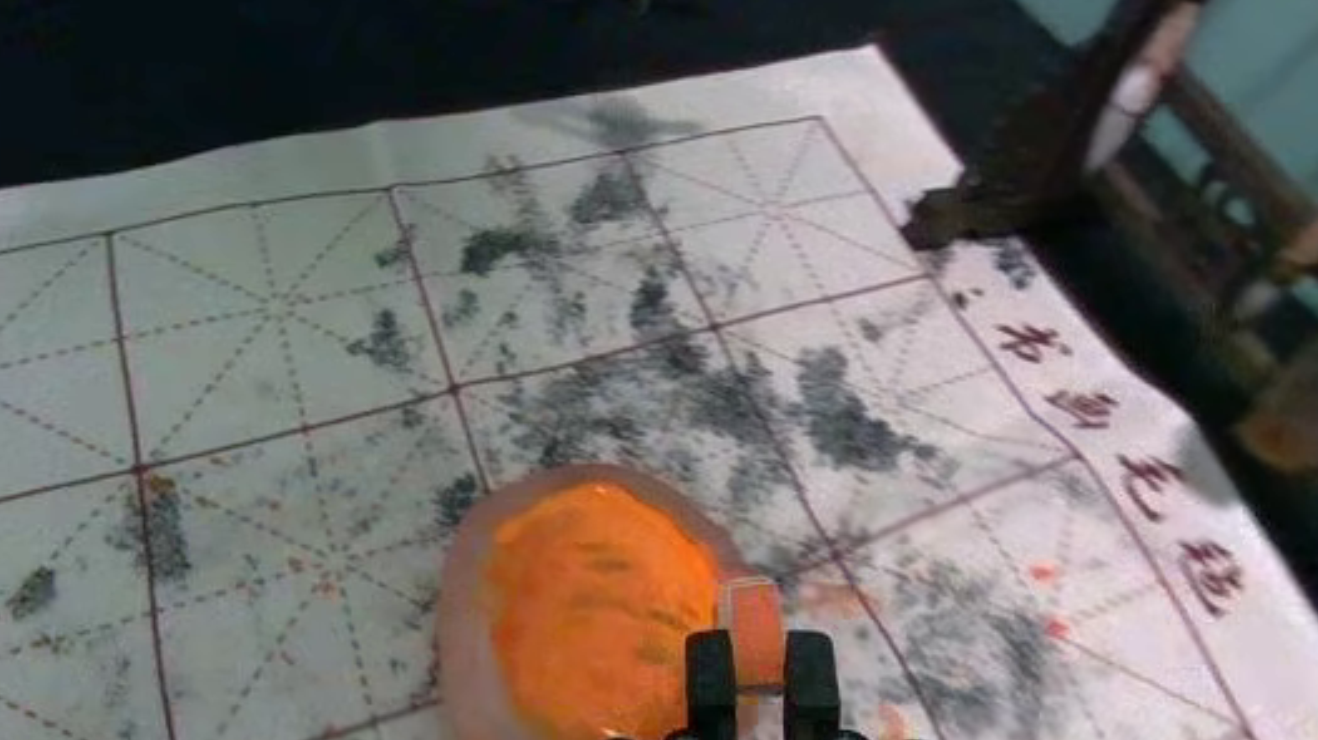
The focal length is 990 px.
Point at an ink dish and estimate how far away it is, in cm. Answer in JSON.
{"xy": [583, 620], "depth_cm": 28.2}
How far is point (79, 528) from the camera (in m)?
0.29
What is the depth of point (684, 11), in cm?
48.6
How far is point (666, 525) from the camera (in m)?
0.30
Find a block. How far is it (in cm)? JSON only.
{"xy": [754, 620], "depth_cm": 15.9}
